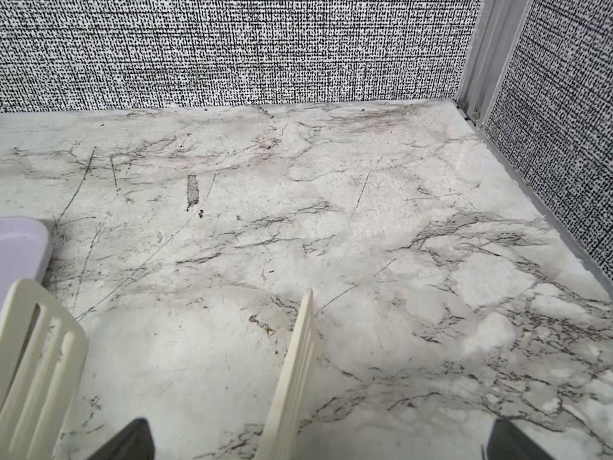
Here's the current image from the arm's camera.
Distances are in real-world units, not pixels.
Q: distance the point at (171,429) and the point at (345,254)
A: 142 millimeters
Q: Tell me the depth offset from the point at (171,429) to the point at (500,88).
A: 248 millimeters
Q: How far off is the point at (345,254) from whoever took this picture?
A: 242 millimeters
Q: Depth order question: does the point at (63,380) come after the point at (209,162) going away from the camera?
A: nope
